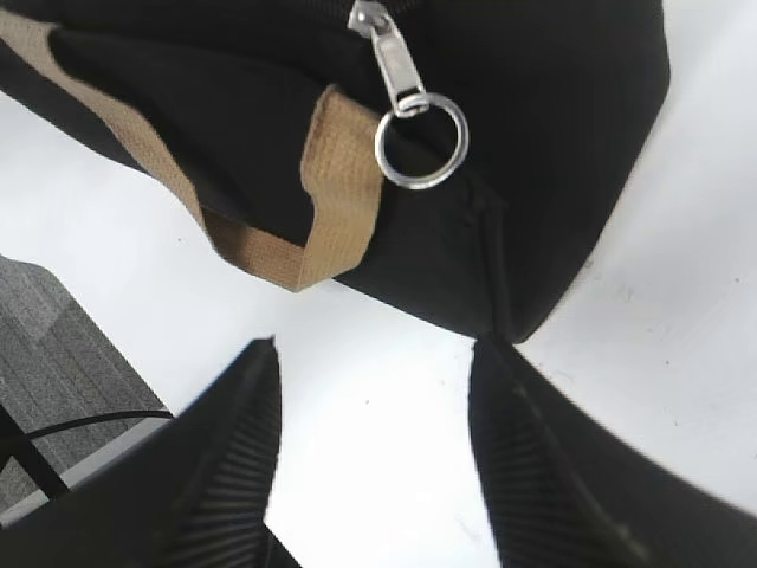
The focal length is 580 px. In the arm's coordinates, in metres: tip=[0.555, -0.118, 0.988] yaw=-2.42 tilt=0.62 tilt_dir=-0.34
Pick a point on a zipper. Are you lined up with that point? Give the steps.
Zipper: at (408, 107)
Going straight down, the gripper lands at: (495, 345)
Gap right in the image ≈ 0.000 m
Gap up in the image ≈ 0.071 m
Image right, in the arm's axes = (cos(yaw), sin(yaw)) = (cos(-2.42), sin(-2.42)) = (-0.751, -0.661)
Image up, in the arm's axes = (-sin(yaw), cos(yaw)) = (0.661, -0.751)
Move = gap right × image right + gap up × image up = 0.000 × (-0.751, -0.661) + 0.071 × (0.661, -0.751) = (0.047, -0.053) m
New position = tip + move = (0.555, -0.118) + (0.047, -0.053) = (0.602, -0.171) m
Length of the move = √(0.047² + (-0.053)²) = 0.071 m
Lined up (within 0.02 m)? 0.071 ≥ 0.02, so no
